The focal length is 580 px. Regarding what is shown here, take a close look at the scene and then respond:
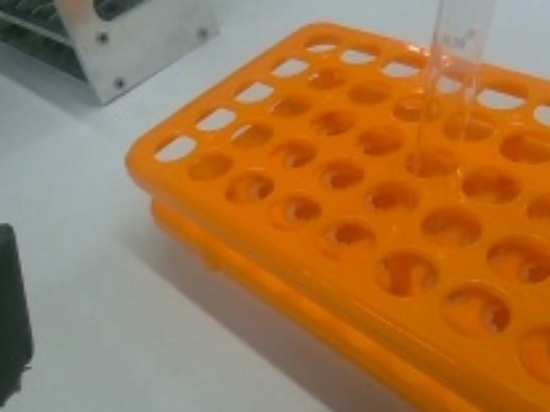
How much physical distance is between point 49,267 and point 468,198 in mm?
188

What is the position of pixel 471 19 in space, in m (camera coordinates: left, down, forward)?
(-0.053, -0.050, 0.160)

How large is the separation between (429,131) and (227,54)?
0.709ft

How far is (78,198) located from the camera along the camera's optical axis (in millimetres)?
302

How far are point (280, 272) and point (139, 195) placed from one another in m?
0.13

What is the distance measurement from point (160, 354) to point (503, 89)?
0.540 ft

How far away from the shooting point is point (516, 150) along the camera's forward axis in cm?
20.0

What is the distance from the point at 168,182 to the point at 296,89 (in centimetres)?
6.8

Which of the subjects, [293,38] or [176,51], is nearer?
[293,38]

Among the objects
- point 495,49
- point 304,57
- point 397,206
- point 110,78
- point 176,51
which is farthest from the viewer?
point 176,51

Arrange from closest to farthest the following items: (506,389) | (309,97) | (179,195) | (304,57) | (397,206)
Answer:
(506,389) < (397,206) < (179,195) < (309,97) < (304,57)

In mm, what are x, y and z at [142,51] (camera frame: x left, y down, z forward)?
(83, -96, 368)

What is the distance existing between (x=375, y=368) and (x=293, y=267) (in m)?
0.04

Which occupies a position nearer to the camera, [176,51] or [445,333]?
[445,333]

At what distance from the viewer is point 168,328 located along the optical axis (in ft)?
0.75

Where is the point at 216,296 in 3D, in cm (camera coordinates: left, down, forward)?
(2.4, 3.7, 23.6)

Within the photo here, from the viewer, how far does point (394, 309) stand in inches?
6.17

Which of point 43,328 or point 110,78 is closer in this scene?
point 43,328

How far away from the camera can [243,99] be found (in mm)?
272

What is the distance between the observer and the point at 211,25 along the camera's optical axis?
400mm

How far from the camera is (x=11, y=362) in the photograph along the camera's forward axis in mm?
80

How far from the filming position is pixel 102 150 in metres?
0.33

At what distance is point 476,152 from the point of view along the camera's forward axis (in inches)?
7.74
